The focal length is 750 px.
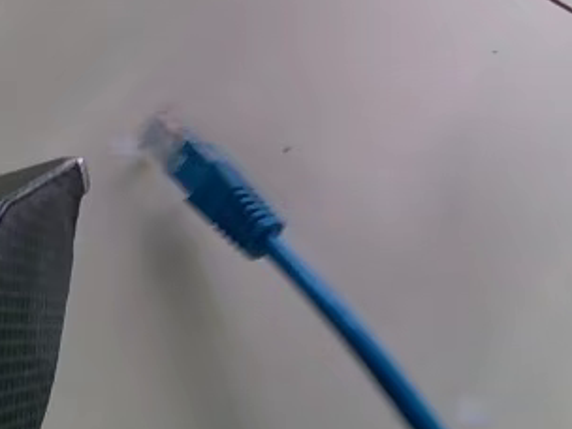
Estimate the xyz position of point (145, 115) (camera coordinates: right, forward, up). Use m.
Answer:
(-0.032, 0.166, 0.022)

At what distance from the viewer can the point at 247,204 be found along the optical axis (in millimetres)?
150

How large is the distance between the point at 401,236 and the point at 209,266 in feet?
0.131

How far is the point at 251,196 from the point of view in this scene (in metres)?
0.151

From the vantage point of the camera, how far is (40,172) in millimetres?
88

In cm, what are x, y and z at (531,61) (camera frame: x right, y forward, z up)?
(6.1, 18.9, 3.9)

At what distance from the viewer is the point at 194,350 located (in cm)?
14.2

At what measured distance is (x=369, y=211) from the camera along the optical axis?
160mm

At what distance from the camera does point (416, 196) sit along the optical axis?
16.3cm

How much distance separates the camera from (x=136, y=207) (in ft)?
0.511

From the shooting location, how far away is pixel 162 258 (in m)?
0.151

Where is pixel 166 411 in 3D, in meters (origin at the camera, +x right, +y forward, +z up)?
(-0.022, 0.136, -0.035)

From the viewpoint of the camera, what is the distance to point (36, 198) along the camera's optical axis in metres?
0.082
